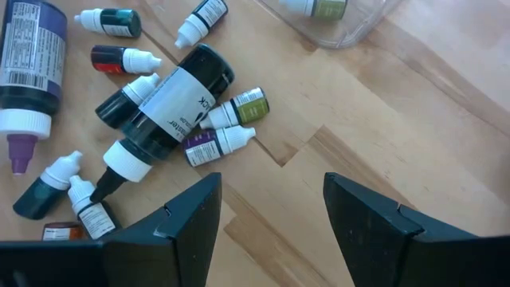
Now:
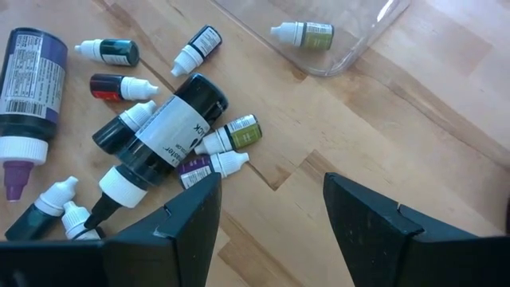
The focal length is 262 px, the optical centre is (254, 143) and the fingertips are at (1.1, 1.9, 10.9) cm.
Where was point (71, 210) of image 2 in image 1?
[76, 183]
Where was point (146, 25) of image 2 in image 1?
out of view
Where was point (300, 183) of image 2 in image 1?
[308, 160]
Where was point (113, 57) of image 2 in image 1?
[114, 28]
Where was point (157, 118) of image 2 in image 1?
[160, 91]
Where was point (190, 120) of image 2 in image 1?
[195, 93]
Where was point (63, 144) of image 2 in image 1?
[66, 118]
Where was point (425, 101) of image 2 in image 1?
[442, 76]
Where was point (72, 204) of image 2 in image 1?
[77, 178]
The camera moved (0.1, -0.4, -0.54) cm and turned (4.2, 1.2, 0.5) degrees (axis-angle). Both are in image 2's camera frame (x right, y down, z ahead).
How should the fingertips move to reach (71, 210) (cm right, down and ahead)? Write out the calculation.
Same point in image 1: (76, 183)
Lens distortion: small
Without the rotation = (76, 183) rotated by (-4.2, -1.2, -0.5) degrees = (66, 205)
Parallax in x = 66 - 71 = -5 px, too small to triangulate
Estimated depth ≈ 16.8 cm
Right of the camera ≈ -11.9 cm
Down from the camera ≈ 4.3 cm
From the fingertips = (right, down, depth) - fingertips = (-11.9, 4.3, 16.8) - (1.1, 1.9, 10.9) = (-13.0, 2.4, 5.9) cm
Between the fingers? no
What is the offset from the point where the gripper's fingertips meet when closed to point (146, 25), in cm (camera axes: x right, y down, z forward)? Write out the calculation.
Same point in image 1: out of view, so can't triangulate
Estimated depth ≈ 22.6 cm
Right of the camera = (x - centre x) × depth / focal length = (146 - 254) × 22.6 / 262 = -9.3 cm
Down from the camera = (y - centre y) × depth / focal length = (25 - 143) × 22.6 / 262 = -10.2 cm
From the fingertips = (right, down, depth) - fingertips = (-9.3, -10.2, 22.6) - (1.1, 1.9, 10.9) = (-10.4, -12.1, 11.7) cm
Between the fingers? no
